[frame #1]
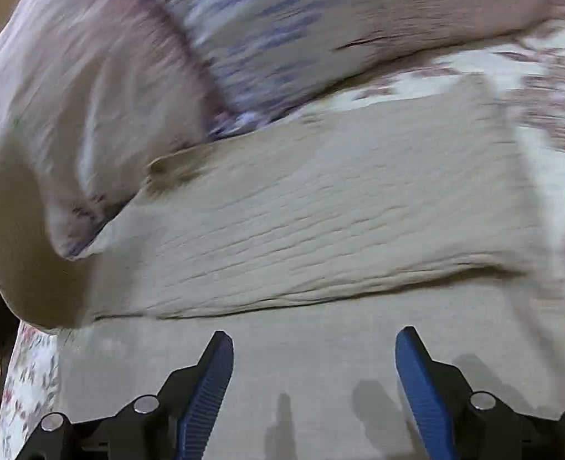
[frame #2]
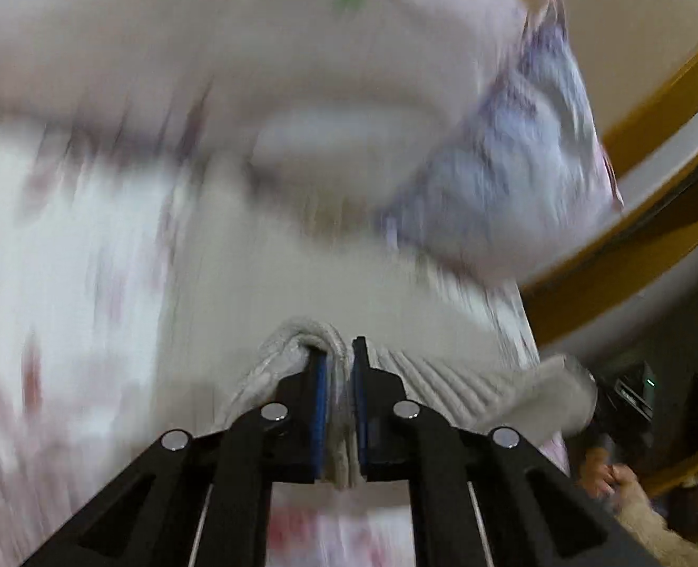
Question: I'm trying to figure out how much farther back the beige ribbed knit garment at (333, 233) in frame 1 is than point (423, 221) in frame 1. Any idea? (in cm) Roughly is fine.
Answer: 3

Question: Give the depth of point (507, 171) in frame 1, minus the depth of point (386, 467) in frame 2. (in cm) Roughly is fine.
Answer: 9

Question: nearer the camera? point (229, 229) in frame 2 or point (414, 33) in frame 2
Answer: point (414, 33) in frame 2

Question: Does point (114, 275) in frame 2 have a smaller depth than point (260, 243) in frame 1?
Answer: yes

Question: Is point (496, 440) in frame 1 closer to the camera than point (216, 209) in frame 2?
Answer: yes

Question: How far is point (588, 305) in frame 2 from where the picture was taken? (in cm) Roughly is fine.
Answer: 170

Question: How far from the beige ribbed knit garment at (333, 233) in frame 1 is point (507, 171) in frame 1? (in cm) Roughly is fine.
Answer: 11

